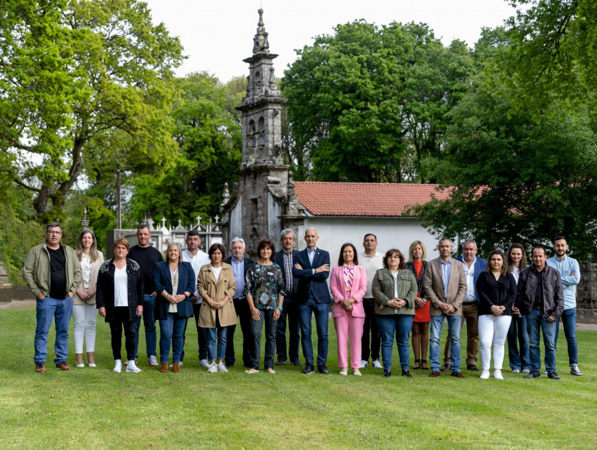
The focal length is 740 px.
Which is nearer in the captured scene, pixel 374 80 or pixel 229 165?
pixel 374 80

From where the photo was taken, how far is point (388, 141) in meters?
40.2

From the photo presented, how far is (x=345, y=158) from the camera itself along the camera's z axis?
41.5 metres

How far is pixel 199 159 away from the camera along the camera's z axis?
4938 cm

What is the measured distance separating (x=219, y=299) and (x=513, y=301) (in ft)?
12.9

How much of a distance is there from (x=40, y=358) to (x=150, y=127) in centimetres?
2280

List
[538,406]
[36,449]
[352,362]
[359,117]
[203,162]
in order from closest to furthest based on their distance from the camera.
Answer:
[36,449] < [538,406] < [352,362] < [359,117] < [203,162]

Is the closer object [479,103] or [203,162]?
[479,103]

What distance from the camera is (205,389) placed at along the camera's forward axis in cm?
861

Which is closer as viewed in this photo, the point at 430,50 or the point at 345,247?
the point at 345,247

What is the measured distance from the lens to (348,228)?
30891 millimetres

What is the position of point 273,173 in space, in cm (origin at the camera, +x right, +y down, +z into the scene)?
(-102, -211, 3056)

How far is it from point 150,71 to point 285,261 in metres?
23.6

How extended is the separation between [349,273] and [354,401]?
2399 millimetres

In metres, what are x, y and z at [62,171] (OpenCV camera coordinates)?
(-8.71, -1.97, 27.44)

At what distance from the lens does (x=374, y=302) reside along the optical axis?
10.5 m

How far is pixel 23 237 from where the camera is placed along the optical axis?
29859 millimetres

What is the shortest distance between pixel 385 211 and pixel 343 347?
21.9 meters

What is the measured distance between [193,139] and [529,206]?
31.3 meters

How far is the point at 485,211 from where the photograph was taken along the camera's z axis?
71.3 feet

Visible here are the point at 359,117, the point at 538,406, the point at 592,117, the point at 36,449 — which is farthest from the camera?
the point at 359,117

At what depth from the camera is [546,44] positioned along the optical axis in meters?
17.6

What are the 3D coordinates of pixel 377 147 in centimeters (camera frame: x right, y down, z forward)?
(426, -423, 4031)
